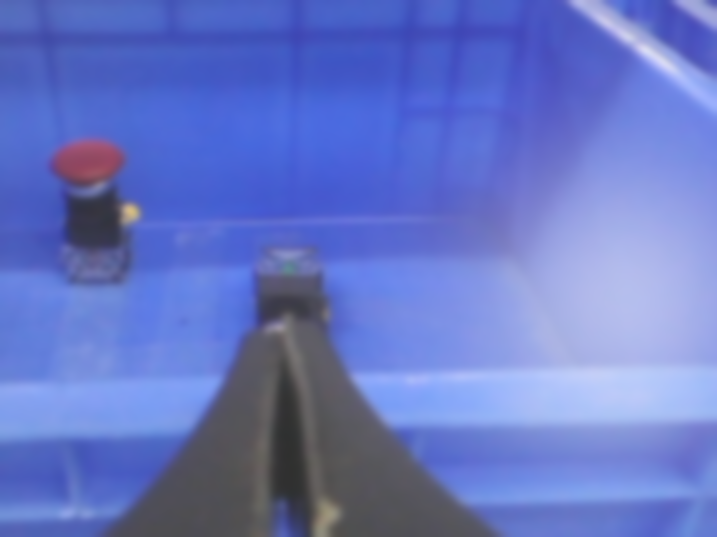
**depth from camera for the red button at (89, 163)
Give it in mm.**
396 millimeters.

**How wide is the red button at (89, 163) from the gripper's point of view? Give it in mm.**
38 millimeters.

